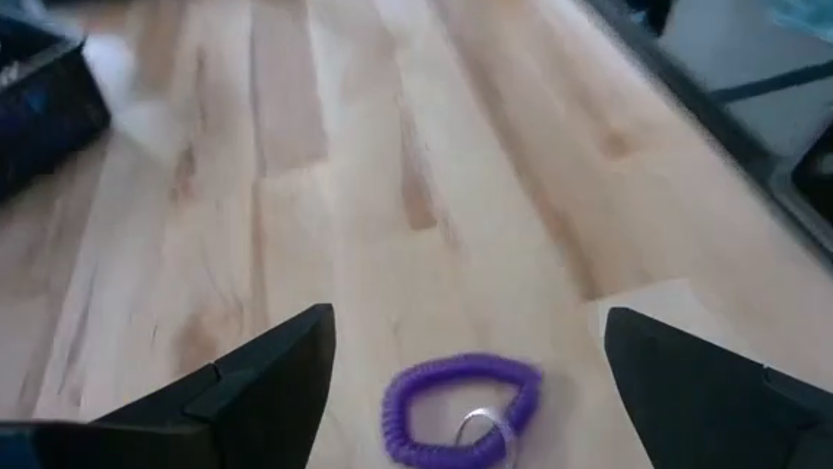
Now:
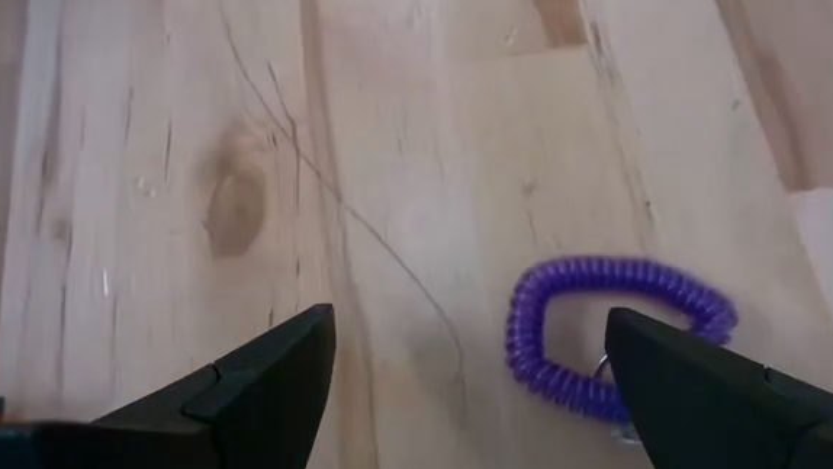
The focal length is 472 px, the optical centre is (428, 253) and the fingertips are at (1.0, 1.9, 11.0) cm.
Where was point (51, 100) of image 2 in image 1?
[82, 310]
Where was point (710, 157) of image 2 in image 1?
[526, 286]
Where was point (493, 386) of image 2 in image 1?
out of view
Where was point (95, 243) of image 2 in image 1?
[97, 403]
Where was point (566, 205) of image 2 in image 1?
[425, 331]
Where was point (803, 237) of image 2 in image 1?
[592, 331]
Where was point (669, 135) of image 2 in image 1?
[497, 277]
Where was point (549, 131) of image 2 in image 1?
[412, 285]
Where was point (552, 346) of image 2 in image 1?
[418, 431]
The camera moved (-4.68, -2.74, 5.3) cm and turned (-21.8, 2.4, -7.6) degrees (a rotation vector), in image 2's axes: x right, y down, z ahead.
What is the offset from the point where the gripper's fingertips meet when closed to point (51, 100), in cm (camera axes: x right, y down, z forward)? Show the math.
In image 1: (82, 310)
Lens distortion: small, but the parallax is too slight for a reliable depth
Estimated depth ~ 14.3 cm
Right of the camera ~ -11.6 cm
Down from the camera ~ -4.7 cm
Offset = (right, down, depth) - fingertips = (-11.6, -4.7, 14.3) - (1.0, 1.9, 11.0) = (-12.6, -6.6, 3.3) cm
Between the fingers? no
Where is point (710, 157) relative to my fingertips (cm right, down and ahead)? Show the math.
In image 1: (526, 286)
Lens distortion: small
Without the rotation = (526, 286) rotated by (21.8, -2.4, 7.6) degrees = (516, 115)
Shift in x = 516 - 710 = -194 px
Pixels from centre = 516 - 428 = 88 px
Depth = (focal length * move right - pixels from centre * move ahead) / shift = (472 * (-4.68) - 88 * 5.3) / (-194) = (-2208.96 - 466.4) / (-194) = -2675.36 / (-194) = 13.8 cm
Right of the camera = (x - centre x) * depth / focal length = (710 - 428) * 13.8 / 472 = 8.2 cm
Down from the camera = (y - centre y) * depth / focal length = (157 - 253) * 13.8 / 472 = -2.8 cm
Offset = (right, down, depth) - fingertips = (8.2, -2.8, 13.8) - (1.0, 1.9, 11.0) = (7.2, -4.7, 2.8) cm
Between the fingers? no
